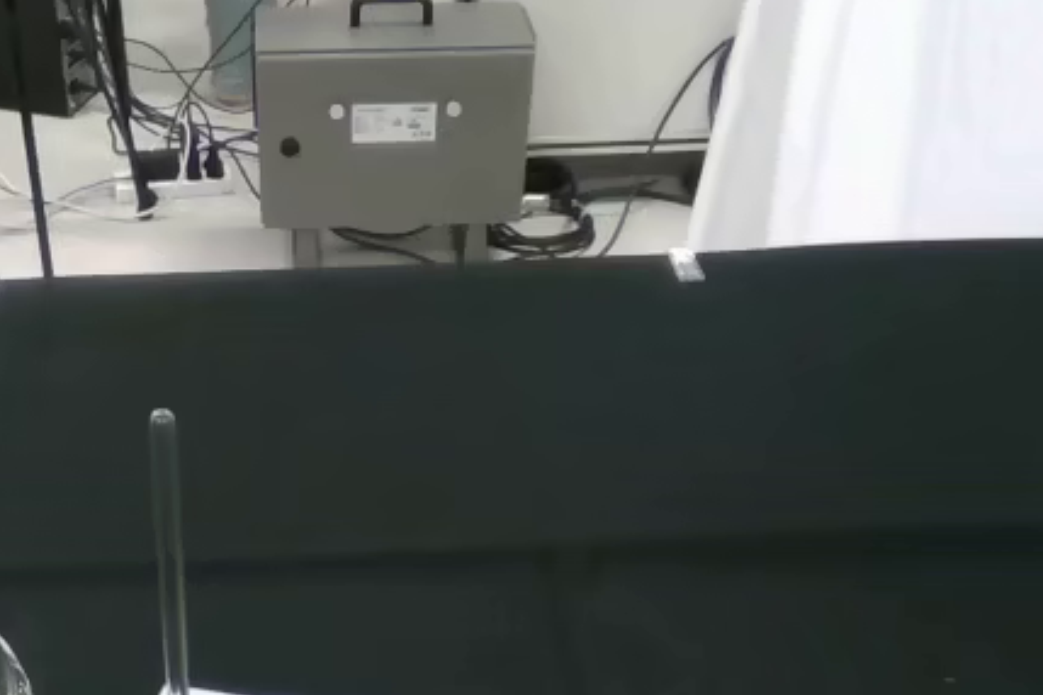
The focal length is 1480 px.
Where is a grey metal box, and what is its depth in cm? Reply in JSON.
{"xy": [397, 112], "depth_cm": 241.5}
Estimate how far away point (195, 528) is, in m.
0.83
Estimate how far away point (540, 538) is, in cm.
82.2
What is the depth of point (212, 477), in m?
0.87
